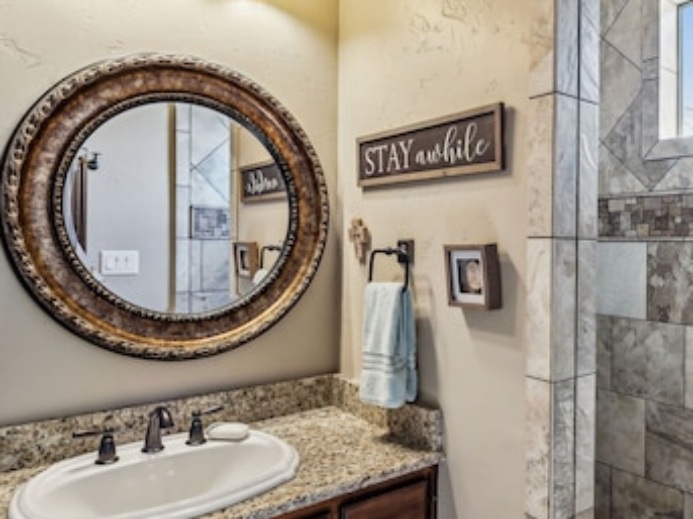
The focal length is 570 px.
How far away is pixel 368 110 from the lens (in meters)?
1.92

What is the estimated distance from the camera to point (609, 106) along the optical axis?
225 cm

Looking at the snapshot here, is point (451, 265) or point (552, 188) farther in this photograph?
point (451, 265)

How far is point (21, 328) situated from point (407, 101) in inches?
47.3

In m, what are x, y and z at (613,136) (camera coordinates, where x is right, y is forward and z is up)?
(1.13, 2.24, 0.53)

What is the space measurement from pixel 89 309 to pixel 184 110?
64cm

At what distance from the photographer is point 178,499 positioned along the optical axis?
1.64 meters

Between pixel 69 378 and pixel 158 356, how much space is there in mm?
217

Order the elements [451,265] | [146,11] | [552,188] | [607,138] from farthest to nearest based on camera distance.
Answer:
[607,138] → [146,11] → [451,265] → [552,188]

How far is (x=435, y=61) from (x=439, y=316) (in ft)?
2.41

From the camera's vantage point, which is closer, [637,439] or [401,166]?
[401,166]

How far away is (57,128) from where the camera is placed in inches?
66.7

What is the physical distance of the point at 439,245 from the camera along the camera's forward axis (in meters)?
1.61

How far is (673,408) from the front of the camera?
2.00m

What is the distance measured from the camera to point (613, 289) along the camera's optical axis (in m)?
2.24

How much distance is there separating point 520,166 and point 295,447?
101 cm

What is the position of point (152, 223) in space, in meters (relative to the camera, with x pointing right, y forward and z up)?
(-0.53, 1.80, 0.10)

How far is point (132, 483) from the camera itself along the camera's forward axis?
5.25 feet

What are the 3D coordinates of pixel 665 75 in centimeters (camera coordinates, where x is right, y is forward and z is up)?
(127, 207, 74)

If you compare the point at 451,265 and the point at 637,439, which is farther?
the point at 637,439

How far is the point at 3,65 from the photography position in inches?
65.6

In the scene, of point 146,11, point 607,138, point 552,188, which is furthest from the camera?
point 607,138

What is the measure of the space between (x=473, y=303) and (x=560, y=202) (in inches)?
13.7
